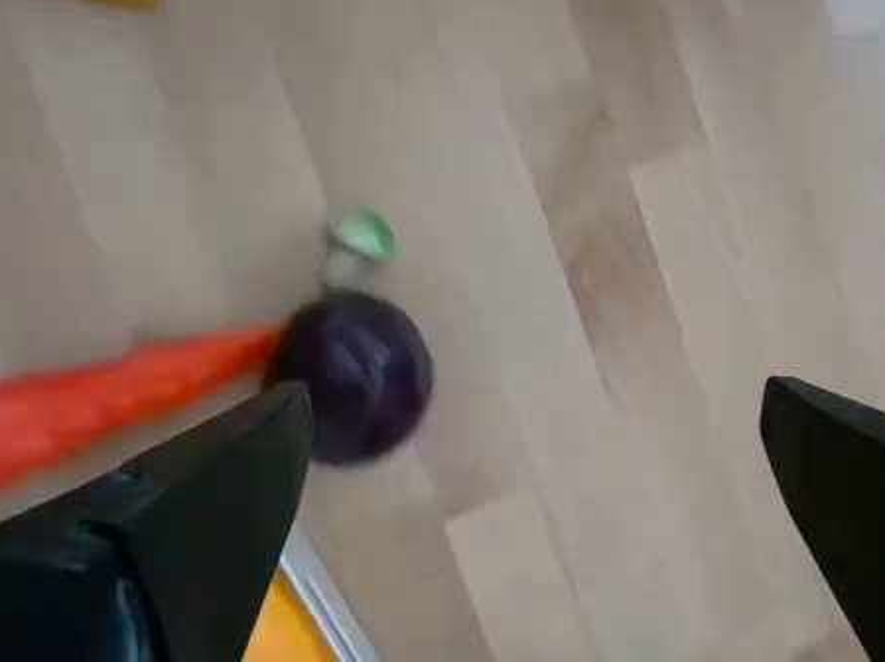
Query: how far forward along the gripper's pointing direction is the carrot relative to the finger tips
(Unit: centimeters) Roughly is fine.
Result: about 10 cm
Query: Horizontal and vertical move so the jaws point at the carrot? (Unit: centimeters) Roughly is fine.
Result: left by 16 cm; down by 6 cm
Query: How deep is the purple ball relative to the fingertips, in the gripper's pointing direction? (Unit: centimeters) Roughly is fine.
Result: about 11 cm
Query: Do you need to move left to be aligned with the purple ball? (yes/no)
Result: yes
